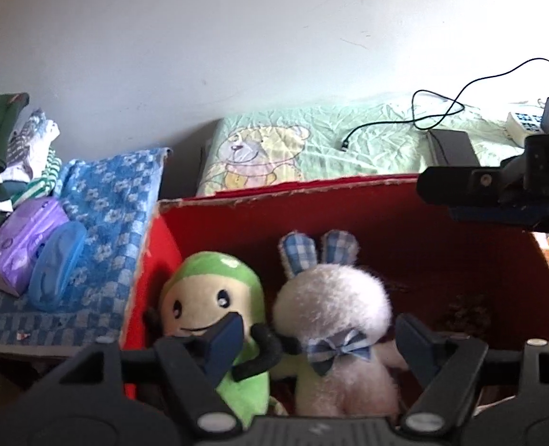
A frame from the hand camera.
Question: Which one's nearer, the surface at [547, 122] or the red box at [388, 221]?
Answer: the red box at [388, 221]

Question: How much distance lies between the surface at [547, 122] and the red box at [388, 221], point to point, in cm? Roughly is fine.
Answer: 45 cm

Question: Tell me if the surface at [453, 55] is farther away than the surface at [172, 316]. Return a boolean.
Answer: true

